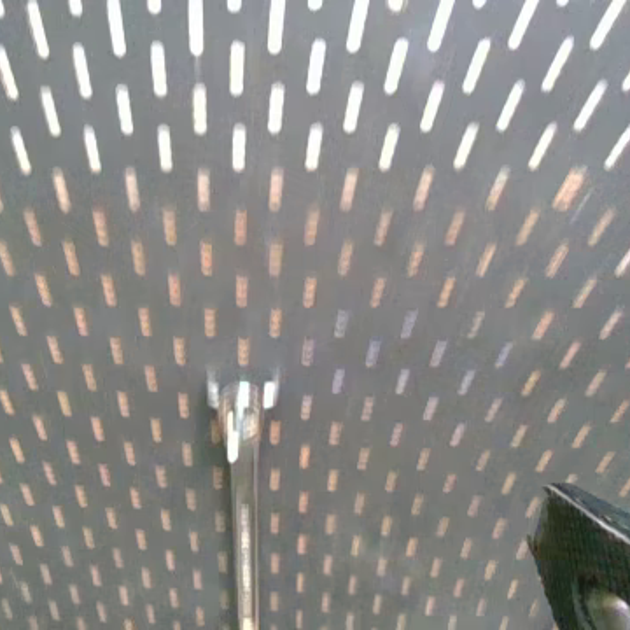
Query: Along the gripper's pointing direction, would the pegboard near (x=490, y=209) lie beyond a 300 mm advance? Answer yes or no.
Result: No
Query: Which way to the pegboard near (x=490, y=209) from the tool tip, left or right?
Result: Right
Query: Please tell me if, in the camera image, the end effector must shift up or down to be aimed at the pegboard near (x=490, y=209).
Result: Up
